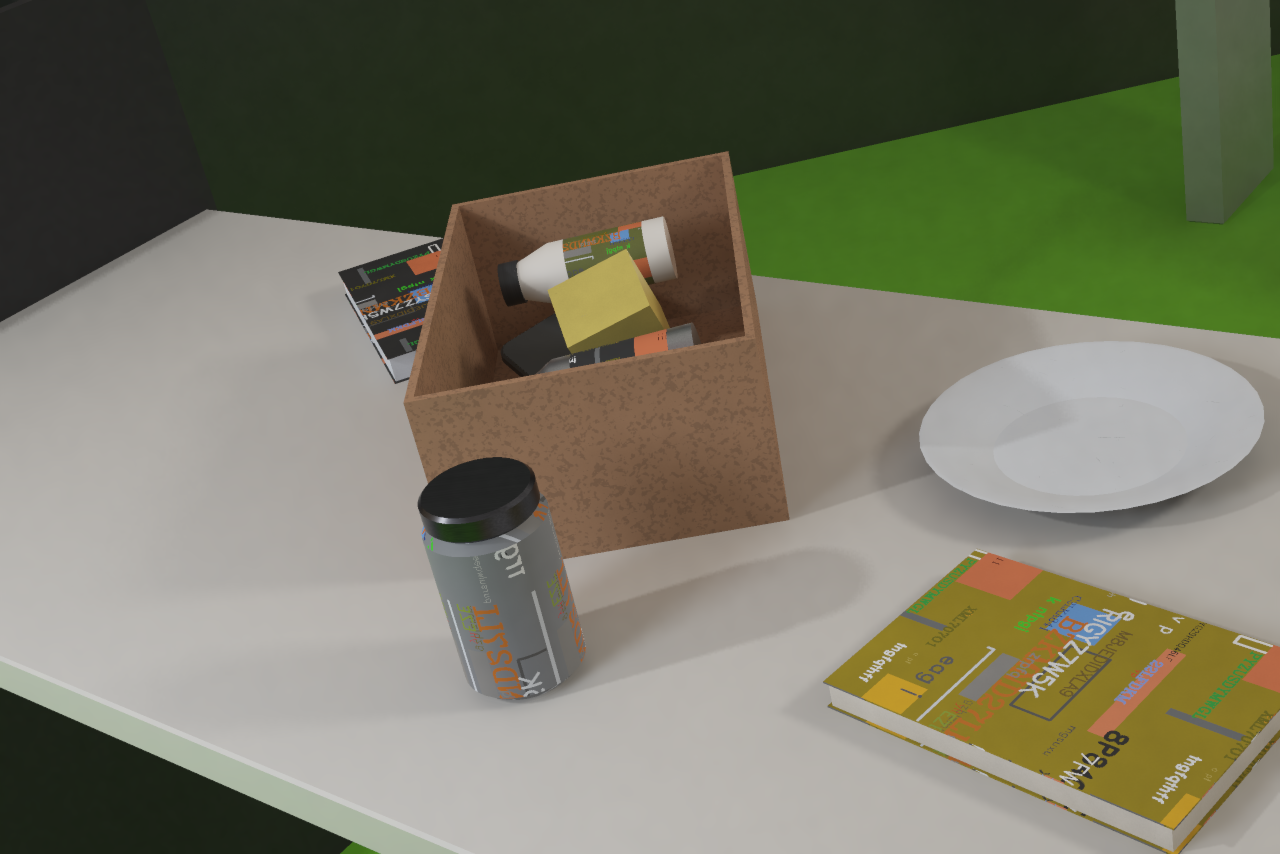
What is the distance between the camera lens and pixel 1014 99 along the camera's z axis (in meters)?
3.585

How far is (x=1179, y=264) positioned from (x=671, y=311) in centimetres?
182.7

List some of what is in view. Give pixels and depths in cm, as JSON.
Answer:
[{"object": "bottle", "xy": [585, 254], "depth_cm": 114.9}, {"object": "plate", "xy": [1091, 427], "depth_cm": 101.3}]

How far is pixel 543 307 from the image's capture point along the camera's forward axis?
49.47 inches

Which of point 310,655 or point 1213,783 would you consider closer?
point 1213,783

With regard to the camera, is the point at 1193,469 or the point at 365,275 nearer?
the point at 1193,469

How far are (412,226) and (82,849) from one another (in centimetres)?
207.7

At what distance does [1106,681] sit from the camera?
0.795 metres

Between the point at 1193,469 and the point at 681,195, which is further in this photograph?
the point at 681,195

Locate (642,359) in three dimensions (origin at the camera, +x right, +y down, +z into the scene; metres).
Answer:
(0.001, -0.037, 0.948)

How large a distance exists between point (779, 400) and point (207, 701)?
0.411 metres

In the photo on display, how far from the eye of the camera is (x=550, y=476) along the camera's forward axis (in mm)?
984

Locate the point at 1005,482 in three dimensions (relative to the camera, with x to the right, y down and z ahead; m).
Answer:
(0.208, 0.032, 0.975)

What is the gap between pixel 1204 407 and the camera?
3.265ft

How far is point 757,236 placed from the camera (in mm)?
3308

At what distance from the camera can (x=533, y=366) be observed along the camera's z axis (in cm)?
113.1

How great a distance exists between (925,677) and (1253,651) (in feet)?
0.495

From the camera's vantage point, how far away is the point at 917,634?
2.804 feet
